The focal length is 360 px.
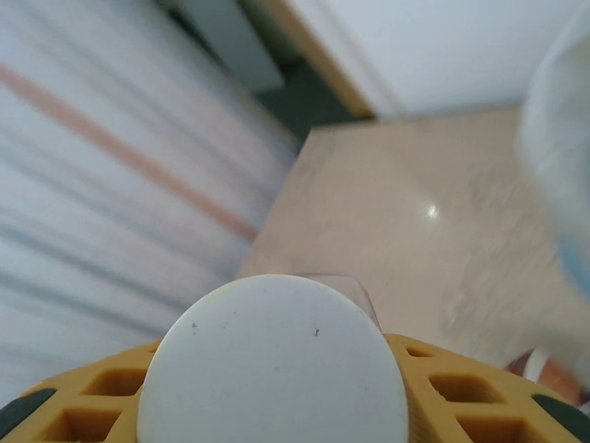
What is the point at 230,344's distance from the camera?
5.9 cm

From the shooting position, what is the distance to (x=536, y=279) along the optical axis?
0.423 metres

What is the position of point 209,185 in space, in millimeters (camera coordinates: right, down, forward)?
(-191, -78, 834)

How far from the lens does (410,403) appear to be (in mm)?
60

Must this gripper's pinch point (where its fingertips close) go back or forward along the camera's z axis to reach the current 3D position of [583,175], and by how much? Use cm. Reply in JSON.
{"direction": "forward", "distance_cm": 7.6}

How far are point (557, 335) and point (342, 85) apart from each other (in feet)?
1.883

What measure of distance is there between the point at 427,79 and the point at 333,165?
251 millimetres

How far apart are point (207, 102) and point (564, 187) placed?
752mm

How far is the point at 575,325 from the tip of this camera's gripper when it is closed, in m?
0.418

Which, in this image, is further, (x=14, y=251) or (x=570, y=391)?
(x=14, y=251)

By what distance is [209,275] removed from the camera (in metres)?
0.863

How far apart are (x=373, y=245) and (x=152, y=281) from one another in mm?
478

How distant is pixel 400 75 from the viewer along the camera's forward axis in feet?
2.156

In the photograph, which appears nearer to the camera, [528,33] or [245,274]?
[528,33]

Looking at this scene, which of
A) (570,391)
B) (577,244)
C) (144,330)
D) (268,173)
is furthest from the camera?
(268,173)

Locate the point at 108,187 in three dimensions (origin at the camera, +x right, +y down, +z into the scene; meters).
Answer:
(-0.358, -0.061, 0.700)

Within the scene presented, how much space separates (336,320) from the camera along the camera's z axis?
0.062 m

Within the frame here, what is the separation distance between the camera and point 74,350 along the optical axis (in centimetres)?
69.8

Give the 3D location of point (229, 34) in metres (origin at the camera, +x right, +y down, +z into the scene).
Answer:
(-0.477, -1.381, 2.703)

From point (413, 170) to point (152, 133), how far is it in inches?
20.32

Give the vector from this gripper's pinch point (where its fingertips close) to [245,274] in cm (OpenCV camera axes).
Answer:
(-10.6, 8.9, 71.6)

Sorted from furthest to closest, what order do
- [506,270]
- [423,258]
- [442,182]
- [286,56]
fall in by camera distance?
[286,56]
[442,182]
[423,258]
[506,270]

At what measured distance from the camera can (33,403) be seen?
0.058 metres

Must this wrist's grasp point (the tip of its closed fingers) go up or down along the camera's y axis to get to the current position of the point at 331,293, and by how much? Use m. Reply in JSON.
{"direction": "up", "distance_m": 0.021}

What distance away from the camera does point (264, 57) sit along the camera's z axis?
9.044 feet

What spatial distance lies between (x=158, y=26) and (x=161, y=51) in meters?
0.046

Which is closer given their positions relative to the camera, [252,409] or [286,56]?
[252,409]
